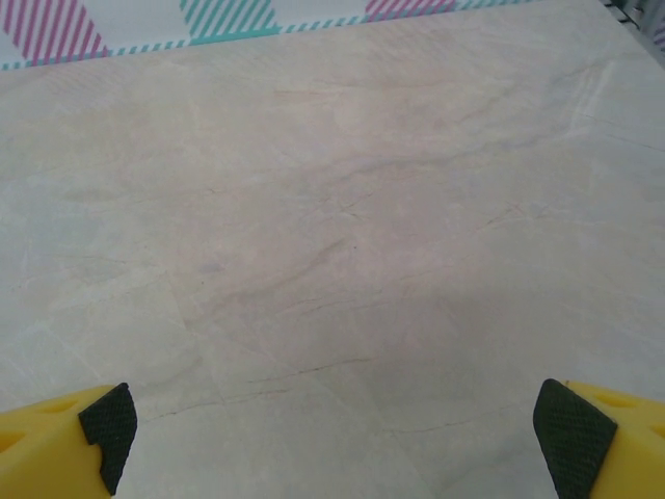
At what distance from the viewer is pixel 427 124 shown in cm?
28.2

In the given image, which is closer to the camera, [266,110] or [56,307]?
[56,307]

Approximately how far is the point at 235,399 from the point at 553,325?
0.498 feet

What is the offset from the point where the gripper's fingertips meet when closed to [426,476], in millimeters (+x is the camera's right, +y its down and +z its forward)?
(38, 54, 68)

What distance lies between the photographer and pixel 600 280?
20.2 cm

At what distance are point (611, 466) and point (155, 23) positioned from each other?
18.54 inches

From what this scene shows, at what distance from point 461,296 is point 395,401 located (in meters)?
0.063

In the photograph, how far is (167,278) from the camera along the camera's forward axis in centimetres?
22.9

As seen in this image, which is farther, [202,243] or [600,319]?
[202,243]

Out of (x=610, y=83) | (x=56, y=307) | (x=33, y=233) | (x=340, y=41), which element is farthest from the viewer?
(x=340, y=41)

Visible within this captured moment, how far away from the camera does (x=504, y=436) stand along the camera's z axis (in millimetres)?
166

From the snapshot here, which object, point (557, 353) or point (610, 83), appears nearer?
point (557, 353)

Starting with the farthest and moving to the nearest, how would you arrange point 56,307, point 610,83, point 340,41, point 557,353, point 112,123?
point 340,41 > point 112,123 > point 610,83 > point 56,307 > point 557,353

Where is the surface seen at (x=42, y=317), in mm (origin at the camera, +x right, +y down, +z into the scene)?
(-157, 37, 222)

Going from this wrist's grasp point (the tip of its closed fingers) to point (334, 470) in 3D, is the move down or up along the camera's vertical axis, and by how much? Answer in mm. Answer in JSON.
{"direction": "down", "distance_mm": 54}

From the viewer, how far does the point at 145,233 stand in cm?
25.1

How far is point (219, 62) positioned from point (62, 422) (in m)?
0.351

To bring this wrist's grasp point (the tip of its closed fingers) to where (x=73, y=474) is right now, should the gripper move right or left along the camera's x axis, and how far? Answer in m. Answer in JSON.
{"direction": "left", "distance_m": 0.047}

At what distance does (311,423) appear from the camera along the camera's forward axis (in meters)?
0.177

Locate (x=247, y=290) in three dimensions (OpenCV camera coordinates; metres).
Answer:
(-0.043, 0.021, 0.219)

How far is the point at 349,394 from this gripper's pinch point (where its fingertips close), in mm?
94

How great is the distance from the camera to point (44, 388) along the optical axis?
198mm

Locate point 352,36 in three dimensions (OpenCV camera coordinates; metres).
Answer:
(0.022, -0.190, 0.361)

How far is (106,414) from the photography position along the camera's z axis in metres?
0.082

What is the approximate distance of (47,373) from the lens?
20.3cm

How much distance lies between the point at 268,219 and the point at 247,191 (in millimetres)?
29

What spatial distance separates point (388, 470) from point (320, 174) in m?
0.174
